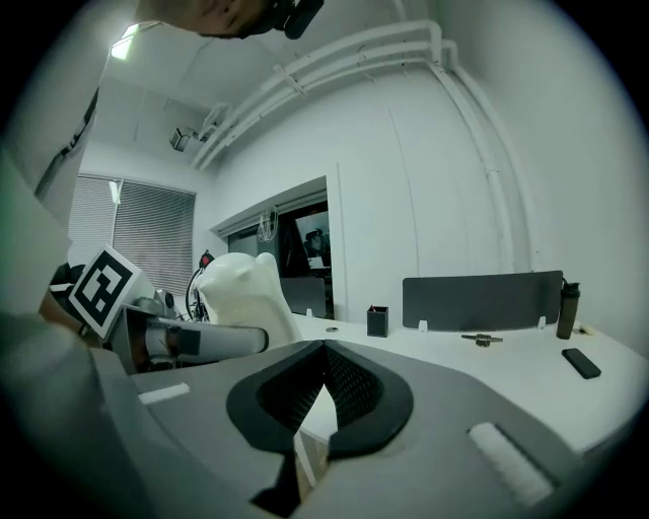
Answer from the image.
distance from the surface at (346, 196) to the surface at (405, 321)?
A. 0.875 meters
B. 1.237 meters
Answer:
A. 0.875 meters
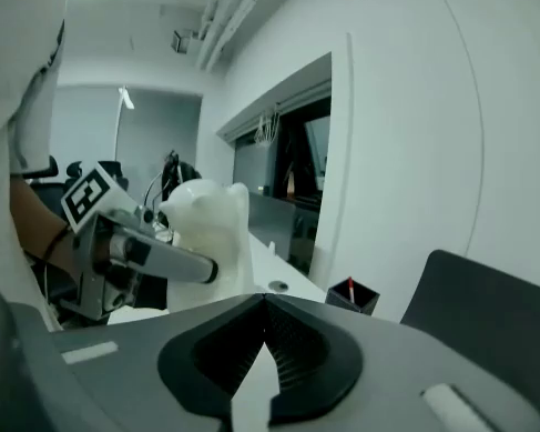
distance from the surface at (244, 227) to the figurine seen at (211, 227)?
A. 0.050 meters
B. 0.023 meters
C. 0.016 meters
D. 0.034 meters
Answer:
D. 0.034 meters
